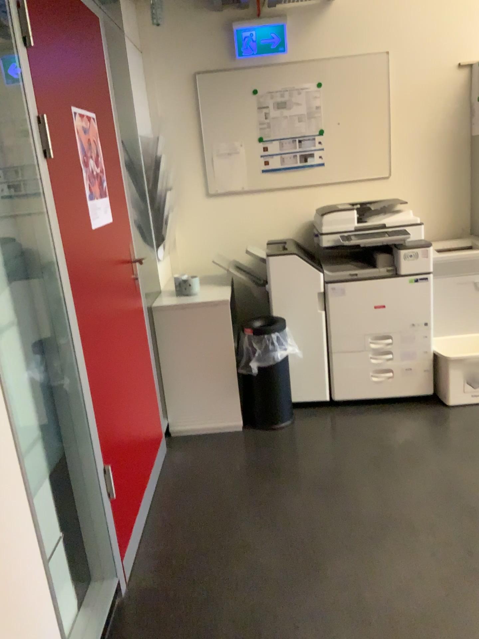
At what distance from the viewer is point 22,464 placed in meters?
1.44

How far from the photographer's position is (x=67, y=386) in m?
1.66

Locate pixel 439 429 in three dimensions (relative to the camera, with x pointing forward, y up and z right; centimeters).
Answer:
(282, -62, 106)

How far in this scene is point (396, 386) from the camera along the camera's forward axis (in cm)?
312

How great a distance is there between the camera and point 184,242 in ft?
11.9

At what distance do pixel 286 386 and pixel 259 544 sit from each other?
3.44 feet

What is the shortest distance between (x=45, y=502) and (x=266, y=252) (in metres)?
2.21

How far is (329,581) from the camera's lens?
6.12ft

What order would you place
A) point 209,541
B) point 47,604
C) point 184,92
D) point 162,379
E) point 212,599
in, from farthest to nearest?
point 184,92 > point 162,379 > point 209,541 > point 212,599 > point 47,604

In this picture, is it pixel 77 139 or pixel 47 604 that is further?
pixel 77 139

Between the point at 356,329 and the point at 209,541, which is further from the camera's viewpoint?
the point at 356,329

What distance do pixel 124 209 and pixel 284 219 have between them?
1440 mm

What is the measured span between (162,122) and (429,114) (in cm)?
170

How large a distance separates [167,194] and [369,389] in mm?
1784

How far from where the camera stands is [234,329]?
329 cm

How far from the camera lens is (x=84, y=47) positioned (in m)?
2.04

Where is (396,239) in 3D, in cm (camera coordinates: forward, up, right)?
(307, 42, 91)

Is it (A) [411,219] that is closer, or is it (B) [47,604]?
(B) [47,604]

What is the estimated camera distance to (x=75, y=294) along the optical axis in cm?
173

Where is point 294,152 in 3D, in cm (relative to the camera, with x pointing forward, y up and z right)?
(345, 103, 36)

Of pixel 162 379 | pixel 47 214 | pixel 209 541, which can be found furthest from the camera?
pixel 162 379

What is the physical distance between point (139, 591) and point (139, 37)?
9.50 feet

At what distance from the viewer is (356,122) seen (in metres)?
3.40
